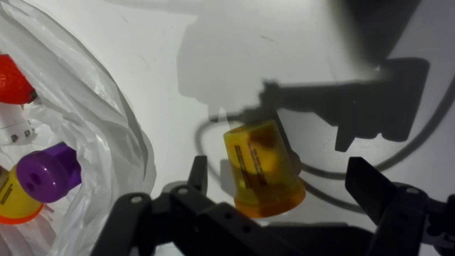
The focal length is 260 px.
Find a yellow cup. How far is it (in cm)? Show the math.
Location: (269, 185)
Endpoints: (254, 125), (273, 214)
Size in the image = √((273 − 254)² + (214 − 125)²) = 91 px
Physical size ≈ 5.7 cm
Depth = focal length × physical size ÷ size in the image = 260 × 5.7 ÷ 91 = 16.3 cm
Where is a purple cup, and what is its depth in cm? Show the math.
Location: (48, 168)
Endpoints: (41, 150), (58, 199)
Size in the image = √((58 − 41)² + (199 − 150)²) = 52 px
Physical size ≈ 4.3 cm
Depth = focal length × physical size ÷ size in the image = 260 × 4.3 ÷ 52 = 21.5 cm
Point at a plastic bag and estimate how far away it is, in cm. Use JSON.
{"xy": [83, 108], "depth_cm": 20.0}
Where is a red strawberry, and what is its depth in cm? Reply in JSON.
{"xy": [18, 93], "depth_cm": 22.8}
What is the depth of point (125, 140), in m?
0.22
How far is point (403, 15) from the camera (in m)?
0.15
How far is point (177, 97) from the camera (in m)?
0.21
